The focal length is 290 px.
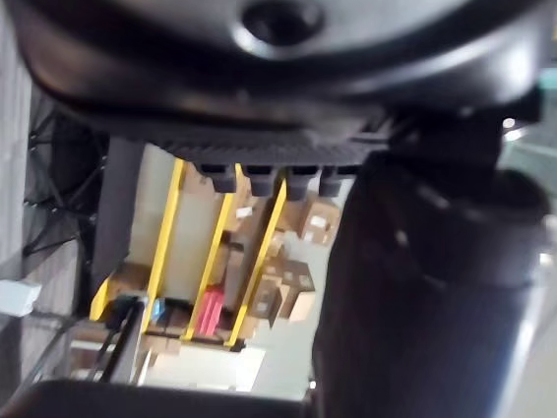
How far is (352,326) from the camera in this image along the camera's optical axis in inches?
2.58

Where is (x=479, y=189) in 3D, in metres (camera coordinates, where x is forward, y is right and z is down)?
(0.050, 0.034, -0.003)

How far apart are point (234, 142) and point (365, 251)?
40 millimetres

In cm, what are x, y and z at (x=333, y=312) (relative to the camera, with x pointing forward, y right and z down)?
(7.2, 1.4, 2.6)

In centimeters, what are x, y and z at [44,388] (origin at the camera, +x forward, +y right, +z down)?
(7.5, -6.2, 4.8)

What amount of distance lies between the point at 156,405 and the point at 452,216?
85 millimetres

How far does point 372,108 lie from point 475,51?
0.060 ft

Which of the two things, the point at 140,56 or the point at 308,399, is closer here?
the point at 140,56

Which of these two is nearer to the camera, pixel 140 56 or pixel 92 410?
pixel 140 56

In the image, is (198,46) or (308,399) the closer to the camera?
(198,46)

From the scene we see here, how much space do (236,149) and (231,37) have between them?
3.2cm

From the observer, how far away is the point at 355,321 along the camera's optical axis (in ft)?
0.213

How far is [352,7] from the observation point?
0.151 feet

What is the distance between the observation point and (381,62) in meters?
0.053

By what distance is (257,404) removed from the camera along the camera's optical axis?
0.268 feet

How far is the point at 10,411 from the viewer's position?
0.072 meters

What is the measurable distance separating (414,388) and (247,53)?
0.072 meters

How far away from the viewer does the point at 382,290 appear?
60 millimetres

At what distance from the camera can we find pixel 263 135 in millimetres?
69

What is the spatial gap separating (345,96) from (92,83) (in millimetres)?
46

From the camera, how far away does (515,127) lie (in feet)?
0.172
